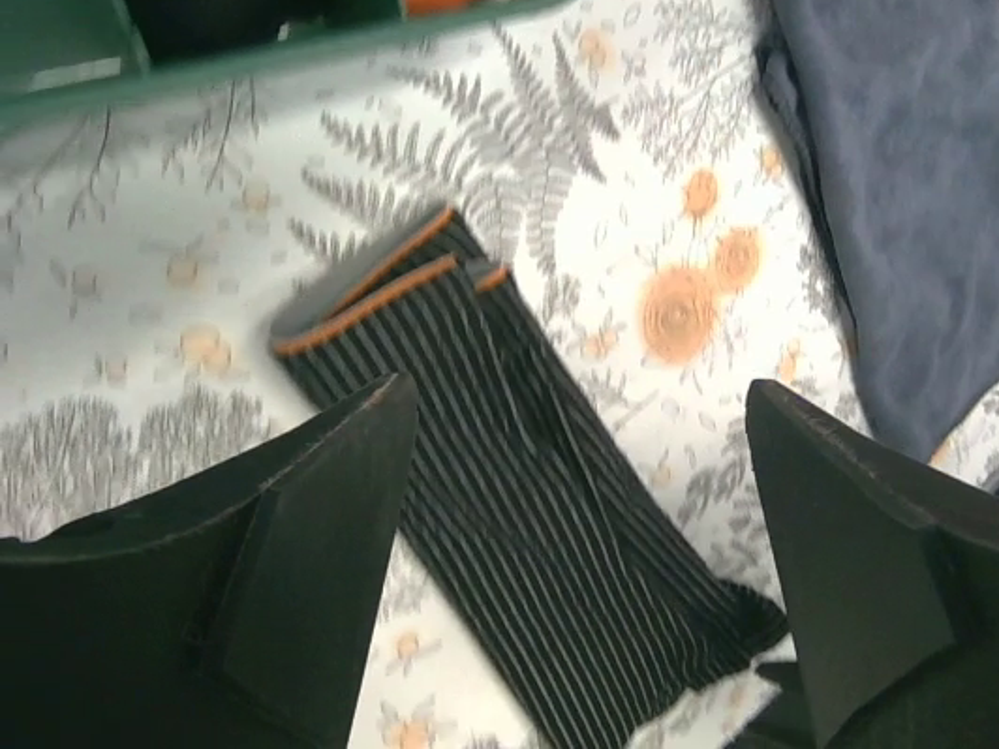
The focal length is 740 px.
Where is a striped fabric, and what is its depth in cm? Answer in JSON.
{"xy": [586, 597], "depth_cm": 31.9}
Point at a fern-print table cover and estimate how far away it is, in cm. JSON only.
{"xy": [598, 137], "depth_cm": 30.4}
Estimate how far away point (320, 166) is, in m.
0.251
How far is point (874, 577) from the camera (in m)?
0.086
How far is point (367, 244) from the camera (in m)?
0.262
